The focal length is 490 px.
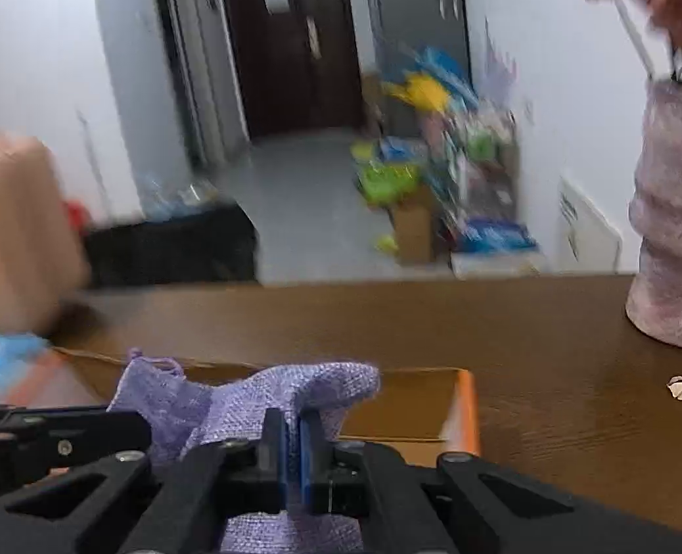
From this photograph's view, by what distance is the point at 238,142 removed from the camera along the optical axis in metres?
4.37

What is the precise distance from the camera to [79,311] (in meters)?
0.56

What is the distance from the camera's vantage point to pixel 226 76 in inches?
162.42

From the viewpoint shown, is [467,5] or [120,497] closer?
[120,497]

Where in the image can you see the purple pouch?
[242, 395]

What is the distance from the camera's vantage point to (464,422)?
258 mm

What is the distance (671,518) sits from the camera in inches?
9.38

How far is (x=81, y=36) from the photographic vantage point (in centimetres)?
215.8

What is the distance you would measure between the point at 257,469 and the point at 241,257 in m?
1.08

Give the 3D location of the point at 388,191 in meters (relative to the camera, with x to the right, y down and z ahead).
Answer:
(0.262, -0.464, 2.630)

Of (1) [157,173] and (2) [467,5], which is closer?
(2) [467,5]

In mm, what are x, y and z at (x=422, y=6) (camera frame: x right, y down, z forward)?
(490, -1520, 2427)

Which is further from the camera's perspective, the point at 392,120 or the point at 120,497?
the point at 392,120

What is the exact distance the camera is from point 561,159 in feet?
4.25

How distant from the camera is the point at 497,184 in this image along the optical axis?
1881mm

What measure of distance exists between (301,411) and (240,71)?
4.67 metres

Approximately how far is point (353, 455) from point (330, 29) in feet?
14.95

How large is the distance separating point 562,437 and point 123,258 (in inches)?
42.91

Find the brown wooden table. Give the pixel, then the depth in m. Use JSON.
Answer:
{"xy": [585, 356], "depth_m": 0.395}
